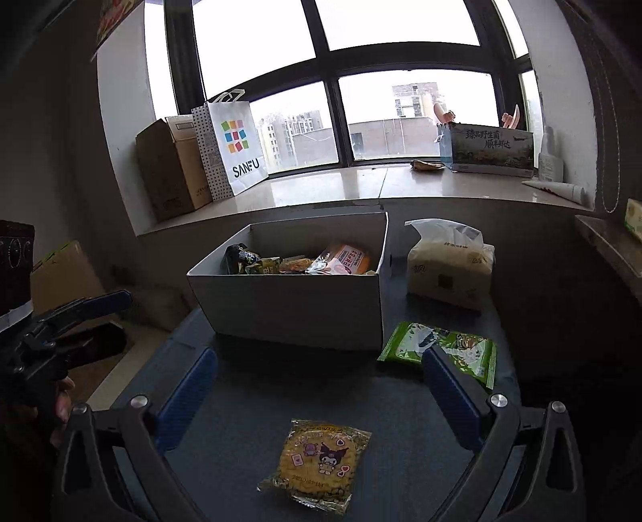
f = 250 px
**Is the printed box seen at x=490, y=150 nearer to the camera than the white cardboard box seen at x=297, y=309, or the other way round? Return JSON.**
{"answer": "white cardboard box"}

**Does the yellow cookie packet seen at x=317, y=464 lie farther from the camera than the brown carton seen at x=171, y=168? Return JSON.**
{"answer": false}

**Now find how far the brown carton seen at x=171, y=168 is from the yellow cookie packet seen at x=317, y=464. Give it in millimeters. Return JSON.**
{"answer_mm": 961}

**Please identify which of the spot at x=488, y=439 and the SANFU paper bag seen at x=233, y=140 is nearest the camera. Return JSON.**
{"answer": "spot at x=488, y=439"}

